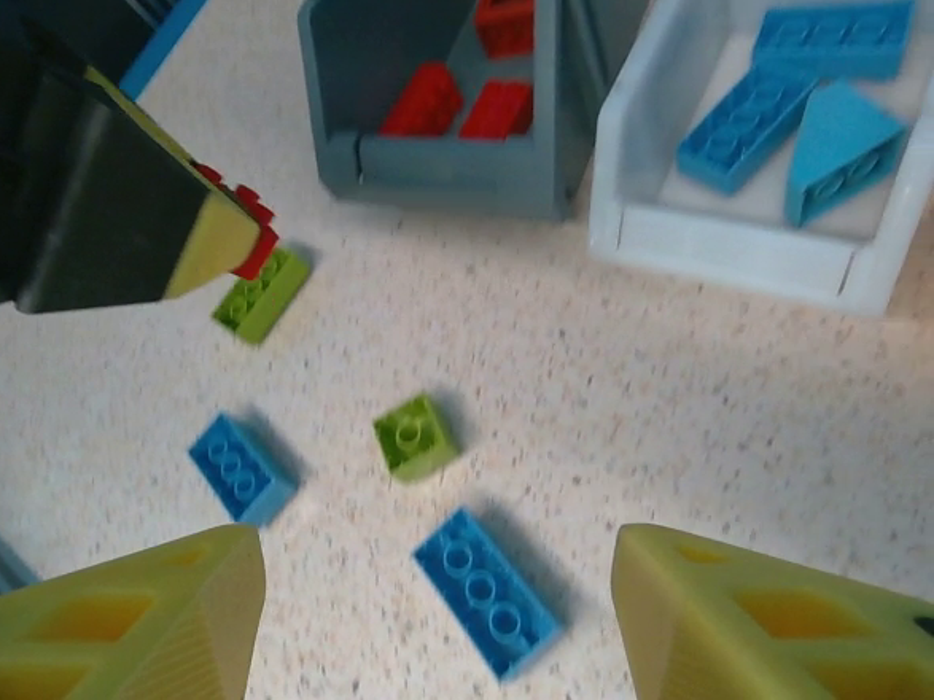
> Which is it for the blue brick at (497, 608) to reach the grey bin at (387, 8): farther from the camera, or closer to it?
farther
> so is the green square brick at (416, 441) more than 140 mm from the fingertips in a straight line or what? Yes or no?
yes
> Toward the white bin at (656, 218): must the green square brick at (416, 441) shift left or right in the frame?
right
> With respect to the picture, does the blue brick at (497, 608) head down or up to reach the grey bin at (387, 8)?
up
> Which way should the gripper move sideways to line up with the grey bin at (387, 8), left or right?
left
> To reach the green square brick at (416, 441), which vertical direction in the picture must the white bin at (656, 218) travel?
down
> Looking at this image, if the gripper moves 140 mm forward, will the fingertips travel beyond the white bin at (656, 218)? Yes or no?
no
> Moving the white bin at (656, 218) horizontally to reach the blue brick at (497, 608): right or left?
left
